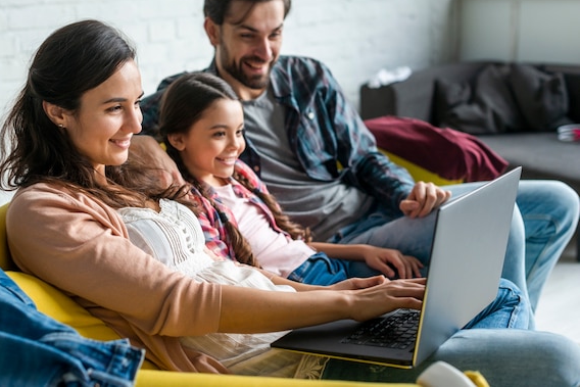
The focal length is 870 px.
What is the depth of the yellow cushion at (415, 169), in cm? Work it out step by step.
Edges: (380, 150), (463, 181)
True span ≈ 28.9 cm
Span in pixels = √((463 − 380)² + (181 − 150)²) = 89 px
Depth = focal length × true span / span in pixels = 870 × 28.9 / 89 = 282.5 cm
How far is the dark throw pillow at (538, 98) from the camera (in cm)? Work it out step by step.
Edges: (536, 67), (536, 131)
True span ≈ 29.6 cm
Span in pixels = 131 − 67 = 64 px
Depth = focal length × true span / span in pixels = 870 × 29.6 / 64 = 402.4 cm
